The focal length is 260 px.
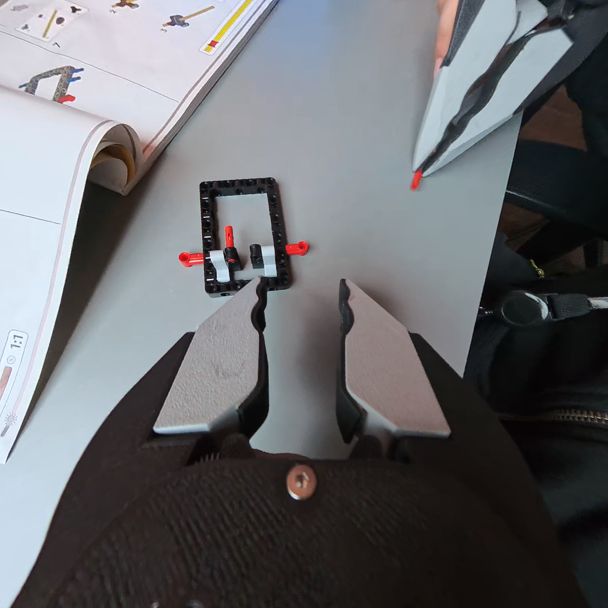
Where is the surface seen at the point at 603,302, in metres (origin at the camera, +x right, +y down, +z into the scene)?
(0.190, -0.001, 0.162)

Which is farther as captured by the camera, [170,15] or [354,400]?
[170,15]

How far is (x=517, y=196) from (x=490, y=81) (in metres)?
0.140

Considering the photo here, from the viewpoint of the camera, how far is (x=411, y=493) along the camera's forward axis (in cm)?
4.8

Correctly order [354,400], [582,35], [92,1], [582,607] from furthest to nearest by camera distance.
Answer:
1. [92,1]
2. [582,35]
3. [354,400]
4. [582,607]

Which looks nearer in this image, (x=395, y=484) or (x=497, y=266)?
(x=395, y=484)

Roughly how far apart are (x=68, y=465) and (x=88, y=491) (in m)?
0.131

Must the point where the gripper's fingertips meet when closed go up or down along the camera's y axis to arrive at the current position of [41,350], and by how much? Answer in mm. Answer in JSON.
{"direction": "down", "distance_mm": 41}

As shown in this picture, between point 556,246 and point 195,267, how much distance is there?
46.0 centimetres

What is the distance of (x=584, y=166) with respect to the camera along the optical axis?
279 mm

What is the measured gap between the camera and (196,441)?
0.060m

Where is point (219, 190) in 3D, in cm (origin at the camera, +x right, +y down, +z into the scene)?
(-6.2, -8.4, 18.9)

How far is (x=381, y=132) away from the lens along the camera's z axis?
225mm

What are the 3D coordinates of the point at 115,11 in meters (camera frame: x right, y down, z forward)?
(-0.171, -0.266, 0.232)

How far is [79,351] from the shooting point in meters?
0.155

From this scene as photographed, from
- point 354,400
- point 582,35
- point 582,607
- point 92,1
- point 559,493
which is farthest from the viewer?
point 92,1

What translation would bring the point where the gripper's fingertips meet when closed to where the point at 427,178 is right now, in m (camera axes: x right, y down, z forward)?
(0.105, -0.092, 0.064)

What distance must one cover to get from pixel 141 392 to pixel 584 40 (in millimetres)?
300

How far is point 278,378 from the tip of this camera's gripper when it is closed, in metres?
0.065

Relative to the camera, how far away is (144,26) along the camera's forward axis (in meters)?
0.230

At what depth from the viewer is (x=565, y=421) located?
147 mm

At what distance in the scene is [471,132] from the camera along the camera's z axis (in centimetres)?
18.7

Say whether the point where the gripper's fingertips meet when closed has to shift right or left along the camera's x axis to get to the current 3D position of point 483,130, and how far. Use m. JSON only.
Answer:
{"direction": "right", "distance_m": 0.131}

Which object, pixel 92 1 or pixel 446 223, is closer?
pixel 446 223

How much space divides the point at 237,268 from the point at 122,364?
9.1 centimetres

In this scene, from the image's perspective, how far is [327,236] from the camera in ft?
0.633

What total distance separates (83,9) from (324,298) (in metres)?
0.340
